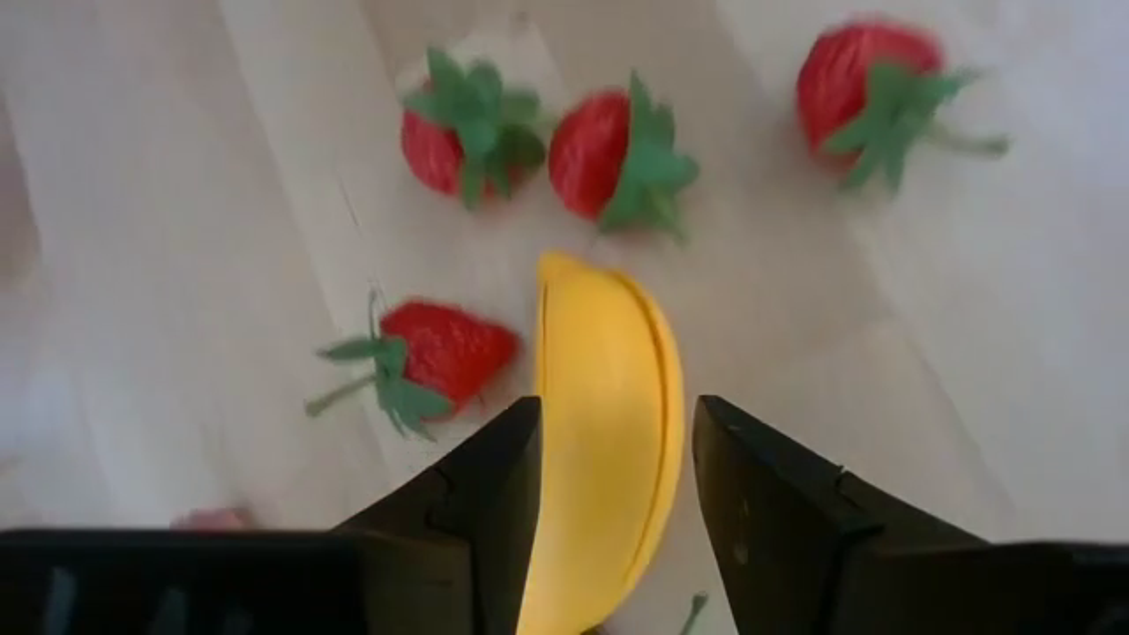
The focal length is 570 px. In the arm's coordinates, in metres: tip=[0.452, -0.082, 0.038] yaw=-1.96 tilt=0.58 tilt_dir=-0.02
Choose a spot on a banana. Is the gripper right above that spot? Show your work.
Banana: pixel (604, 448)
Spot straight below the gripper: (631, 423)
Error right in the picture ~ -0.007 m
Error up in the picture ~ -0.005 m
Picture right, in the arm's axes = (cos(yaw), sin(yaw)) = (cos(-1.96), sin(-1.96)) = (-0.379, -0.925)
Picture up, in the arm's axes = (-sin(yaw), cos(yaw)) = (0.925, -0.379)
Move = error right * picture right + error up * picture up = -0.007 * (-0.379, -0.925) + (-0.005) * (0.925, -0.379) = (-0.002, 0.008) m
Target = tip + move = (0.452, -0.082) + (-0.002, 0.008) = (0.450, -0.074) m
Distance to move = sqrt((-0.002)**2 + 0.008**2) = 0.008 m
Lined up (within 0.02 m)? 0.008 < 0.02, so yes
